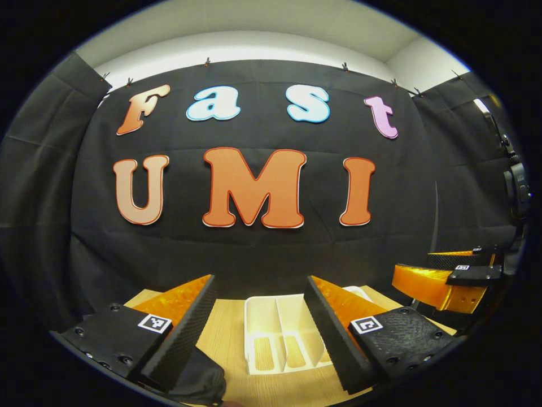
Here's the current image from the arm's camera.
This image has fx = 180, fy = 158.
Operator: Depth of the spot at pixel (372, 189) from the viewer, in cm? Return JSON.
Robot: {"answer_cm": 72.3}
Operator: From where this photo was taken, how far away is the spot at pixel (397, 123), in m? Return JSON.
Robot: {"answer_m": 0.738}
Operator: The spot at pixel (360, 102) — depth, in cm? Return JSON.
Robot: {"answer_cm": 71.8}
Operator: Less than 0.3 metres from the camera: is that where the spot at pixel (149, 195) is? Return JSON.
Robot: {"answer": false}
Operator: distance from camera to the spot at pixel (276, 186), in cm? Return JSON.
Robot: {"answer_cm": 68.1}
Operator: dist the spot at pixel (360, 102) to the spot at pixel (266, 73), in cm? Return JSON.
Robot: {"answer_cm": 50.2}
